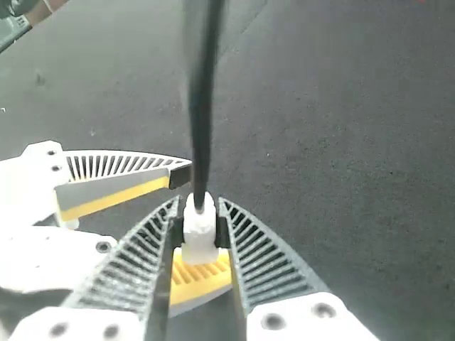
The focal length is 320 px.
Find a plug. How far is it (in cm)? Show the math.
Location: (199, 235)
Edges: (183, 229), (215, 227)
Size in the image = √((215 − 183)² + (229 − 227)²) = 32 px
True size ≈ 1.2 cm
Distance from the camera = focal length × true size ÷ size in the image = 320 × 1.2 ÷ 32 = 12.0 cm
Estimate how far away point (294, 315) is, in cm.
7.5
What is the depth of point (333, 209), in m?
0.23
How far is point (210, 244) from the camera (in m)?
0.12
